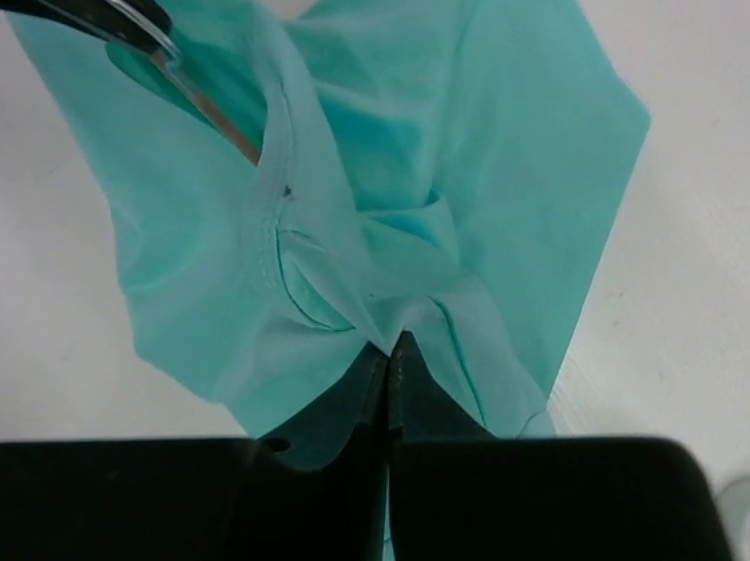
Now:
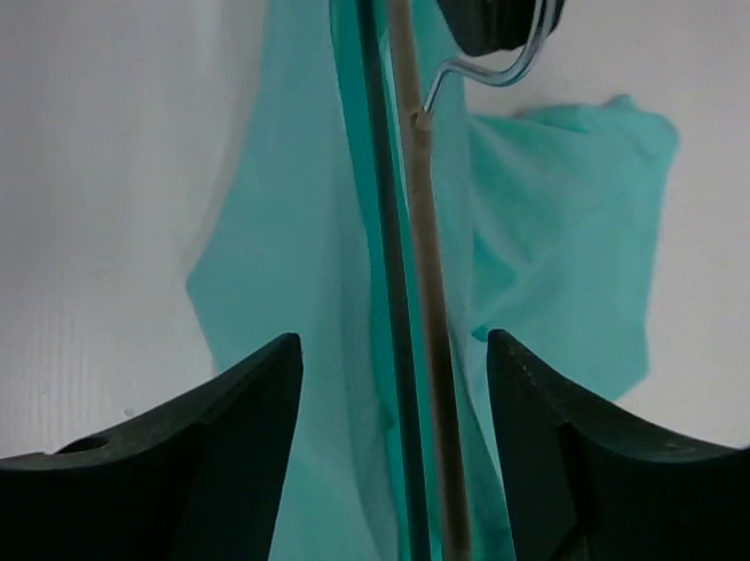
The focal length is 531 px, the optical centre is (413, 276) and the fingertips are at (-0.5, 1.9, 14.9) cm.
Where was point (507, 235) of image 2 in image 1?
[395, 95]
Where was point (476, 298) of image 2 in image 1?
[401, 173]
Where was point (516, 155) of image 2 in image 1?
[357, 18]
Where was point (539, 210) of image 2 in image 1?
[408, 47]
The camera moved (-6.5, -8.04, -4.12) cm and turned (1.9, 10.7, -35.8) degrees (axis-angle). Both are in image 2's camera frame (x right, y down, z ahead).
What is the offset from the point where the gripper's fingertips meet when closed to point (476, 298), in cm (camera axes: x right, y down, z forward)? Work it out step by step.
In image 1: (401, 173)
Lens distortion: small
Corrected for the turn = (401, 173) rotated by (-1.9, -10.7, 35.8) degrees = (365, 171)
Shift in y = 171 − 298 = -127 px
Pixels from centre = 171 − 276 = -105 px
Depth = (focal length × move down − pixels from centre × move ahead) / shift = (531 × (-8.04) − (-105) × (-4.12)) / (-127) = (-4269.24 − 432.6) / (-127) = -4701.84 / (-127) = 37.0 cm
Right of the camera = (x − centre x) × depth / focal length = (476 − 413) × 37.0 / 531 = 4.4 cm
Down from the camera = (y − centre y) × depth / focal length = (298 − 276) × 37.0 / 531 = 1.5 cm
From the fingertips = (right, down, depth) − fingertips = (4.4, 1.5, 37.0) − (-0.5, 1.9, 14.9) = (4.9, -0.4, 22.1) cm
Between the fingers? no
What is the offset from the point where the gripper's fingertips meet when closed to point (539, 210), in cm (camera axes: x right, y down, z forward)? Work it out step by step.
In image 1: (408, 47)
Lens distortion: small
Corrected for the turn = (408, 47) rotated by (-1.9, -10.7, 35.8) degrees = (443, 78)
Shift in y = 78 − 210 = -132 px
Pixels from centre = 78 − 276 = -198 px
Depth = (focal length × move down − pixels from centre × move ahead) / shift = (531 × (-8.04) − (-198) × (-4.12)) / (-132) = (-4269.24 − 815.76) / (-132) = -5085 / (-132) = 38.5 cm
Right of the camera = (x − centre x) × depth / focal length = (539 − 413) × 38.5 / 531 = 9.1 cm
Down from the camera = (y − centre y) × depth / focal length = (210 − 276) × 38.5 / 531 = -4.8 cm
From the fingertips = (right, down, depth) − fingertips = (9.1, -4.8, 38.5) − (-0.5, 1.9, 14.9) = (9.6, -6.7, 23.6) cm
Between the fingers? no
